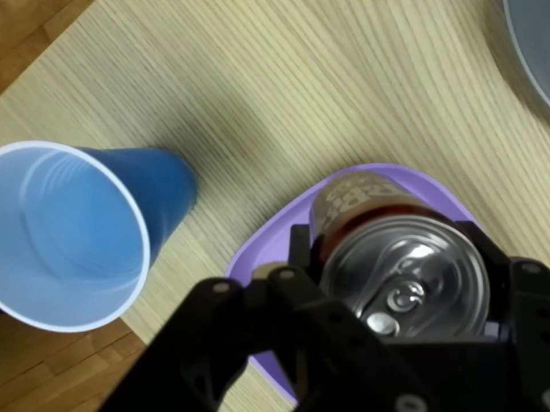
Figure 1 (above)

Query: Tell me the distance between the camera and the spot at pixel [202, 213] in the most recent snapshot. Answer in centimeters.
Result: roughly 31.4 cm
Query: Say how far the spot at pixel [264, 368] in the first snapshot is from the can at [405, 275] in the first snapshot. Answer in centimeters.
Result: roughly 20.1 cm
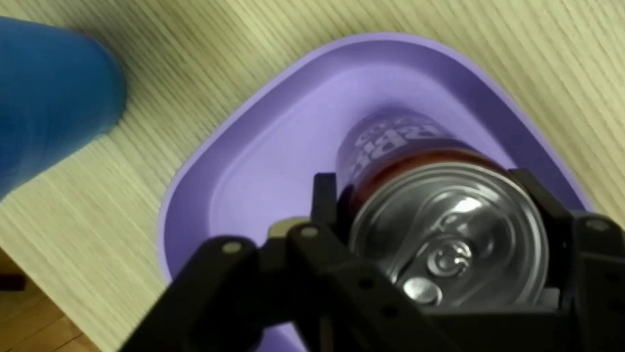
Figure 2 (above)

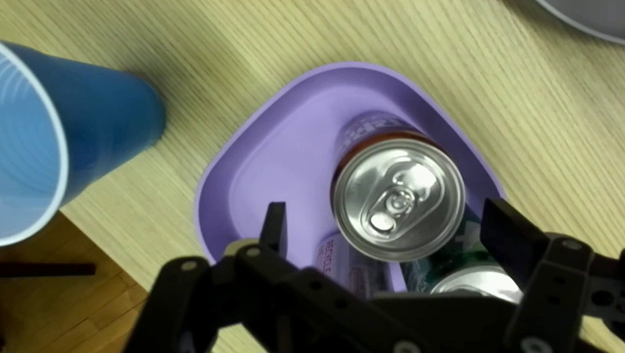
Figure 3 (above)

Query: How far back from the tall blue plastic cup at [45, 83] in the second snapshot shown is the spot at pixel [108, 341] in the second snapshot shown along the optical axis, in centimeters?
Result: roughly 12.0 cm
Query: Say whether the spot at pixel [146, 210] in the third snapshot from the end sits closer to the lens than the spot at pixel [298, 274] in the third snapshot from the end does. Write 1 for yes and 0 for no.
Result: 0
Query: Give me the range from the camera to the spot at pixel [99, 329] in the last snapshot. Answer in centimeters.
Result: roughly 124.6 cm
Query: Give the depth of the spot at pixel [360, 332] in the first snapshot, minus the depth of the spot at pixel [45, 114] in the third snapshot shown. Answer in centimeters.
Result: -13.9 cm
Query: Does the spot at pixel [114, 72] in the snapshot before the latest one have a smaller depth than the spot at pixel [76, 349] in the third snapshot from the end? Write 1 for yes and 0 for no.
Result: 1
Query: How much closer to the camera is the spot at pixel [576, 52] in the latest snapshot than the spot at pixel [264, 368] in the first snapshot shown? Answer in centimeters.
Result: 8.1 cm
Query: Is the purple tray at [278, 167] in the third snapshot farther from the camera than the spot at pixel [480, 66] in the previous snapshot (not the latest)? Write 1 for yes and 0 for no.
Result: 1
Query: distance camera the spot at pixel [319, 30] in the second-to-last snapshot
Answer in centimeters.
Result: roughly 23.0 cm
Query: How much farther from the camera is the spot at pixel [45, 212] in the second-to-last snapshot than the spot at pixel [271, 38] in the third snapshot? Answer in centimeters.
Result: 4.1 cm
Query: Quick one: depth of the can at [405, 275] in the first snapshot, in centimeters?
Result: roughly 13.5 cm
